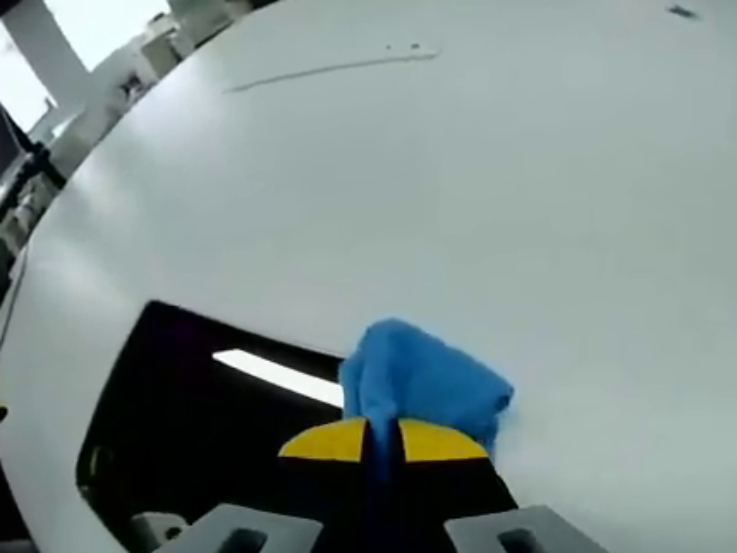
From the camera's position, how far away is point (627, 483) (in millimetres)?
97

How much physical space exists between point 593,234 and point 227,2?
3772mm

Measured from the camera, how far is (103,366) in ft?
0.718

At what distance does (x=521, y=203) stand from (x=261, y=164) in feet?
0.685

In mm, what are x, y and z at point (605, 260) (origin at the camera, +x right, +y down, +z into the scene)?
(116, -7, 150)

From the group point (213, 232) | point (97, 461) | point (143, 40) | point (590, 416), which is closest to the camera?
point (590, 416)

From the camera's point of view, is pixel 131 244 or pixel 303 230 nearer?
pixel 303 230

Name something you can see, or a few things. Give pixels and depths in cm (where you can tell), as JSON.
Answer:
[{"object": "cloth", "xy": [421, 380], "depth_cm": 11.9}, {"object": "mirror", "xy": [225, 407]}]

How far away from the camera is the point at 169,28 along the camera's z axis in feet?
9.472

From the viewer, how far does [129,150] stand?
0.470m

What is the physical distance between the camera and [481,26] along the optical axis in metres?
0.331

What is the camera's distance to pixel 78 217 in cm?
40.9

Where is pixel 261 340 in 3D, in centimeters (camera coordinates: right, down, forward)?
(-5.5, 3.4, 18.1)

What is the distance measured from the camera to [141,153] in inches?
16.96

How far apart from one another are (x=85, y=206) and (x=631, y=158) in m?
0.643

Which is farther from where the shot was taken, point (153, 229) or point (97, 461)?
point (153, 229)

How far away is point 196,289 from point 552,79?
1.043ft

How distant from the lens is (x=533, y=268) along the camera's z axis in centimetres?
16.2
